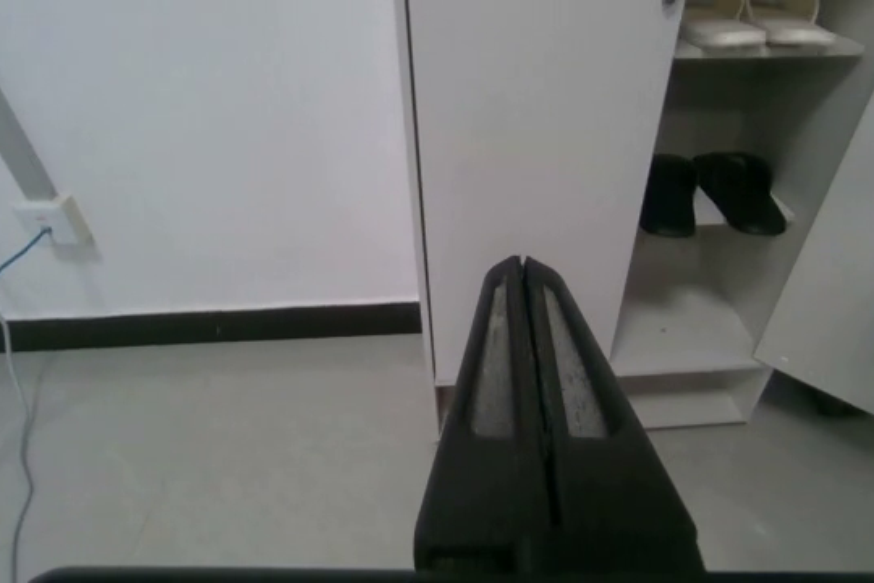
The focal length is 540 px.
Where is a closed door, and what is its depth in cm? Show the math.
Position in the image: (528, 146)
Endpoints: (423, 192), (643, 192)
Apparent size = 643 - 423 = 220 px
Physical size ~ 24.4 cm
Distance = focal length * physical size / apparent size = 540 * 24.4 / 220 = 59.9 cm
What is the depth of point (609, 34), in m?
0.490
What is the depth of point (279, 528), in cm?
77.5
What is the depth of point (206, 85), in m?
0.755
